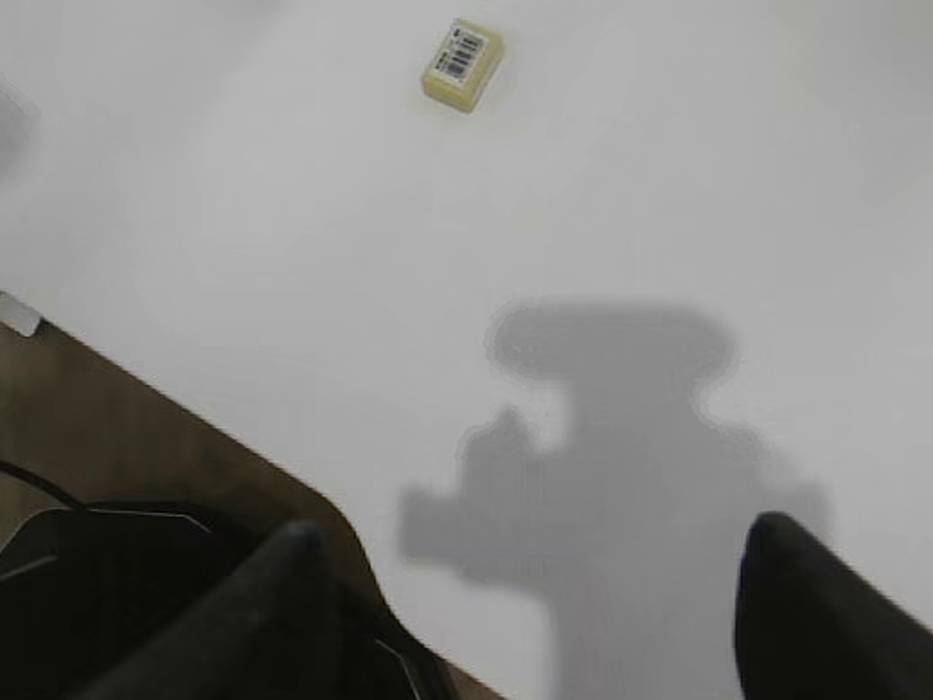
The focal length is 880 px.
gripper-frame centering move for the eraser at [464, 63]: left 2.5 centimeters / up 4.9 centimeters
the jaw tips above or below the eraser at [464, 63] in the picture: below
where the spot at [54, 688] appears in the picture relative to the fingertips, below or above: below
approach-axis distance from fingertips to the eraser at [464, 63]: 27.6 centimeters
